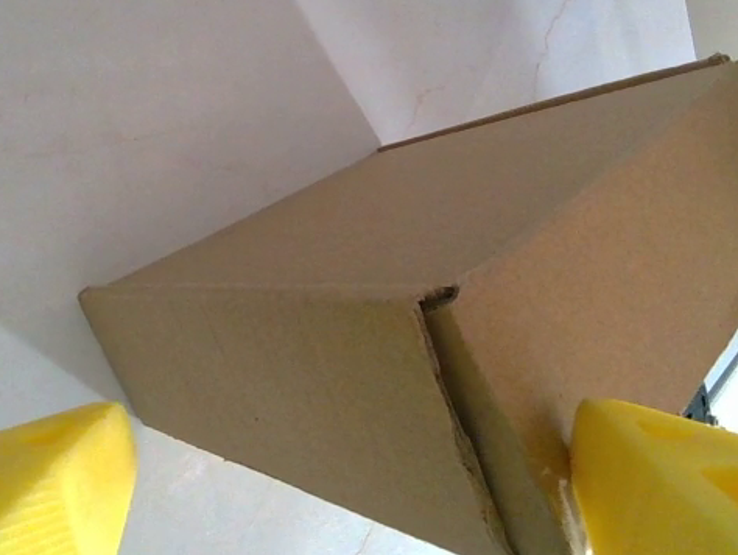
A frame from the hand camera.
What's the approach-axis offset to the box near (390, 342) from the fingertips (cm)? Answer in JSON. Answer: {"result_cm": 0.6}
